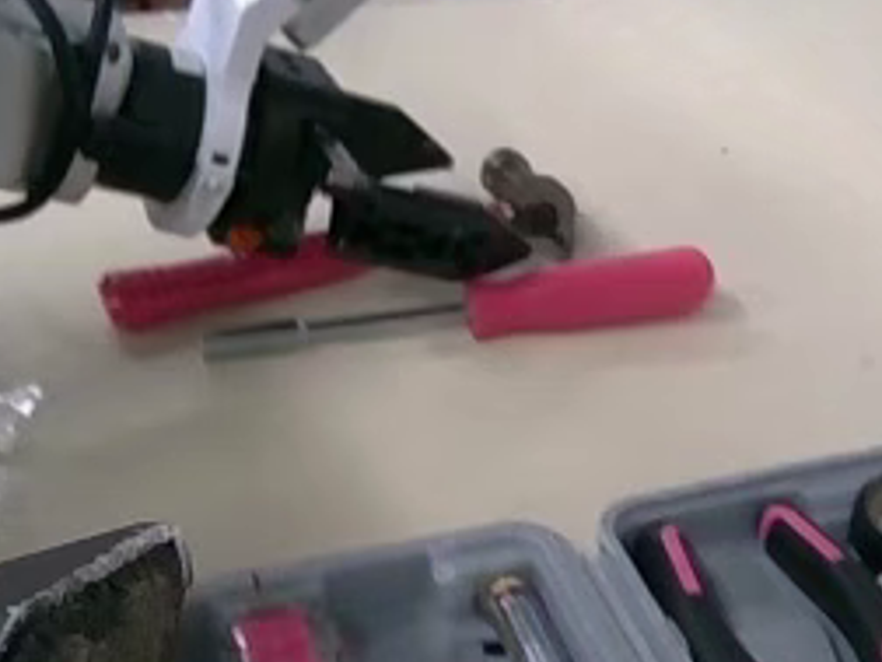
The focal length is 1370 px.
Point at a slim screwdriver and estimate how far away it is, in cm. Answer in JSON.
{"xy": [638, 288], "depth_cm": 45.9}
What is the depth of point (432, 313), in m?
0.468
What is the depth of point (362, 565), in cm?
32.7
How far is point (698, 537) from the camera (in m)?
0.354
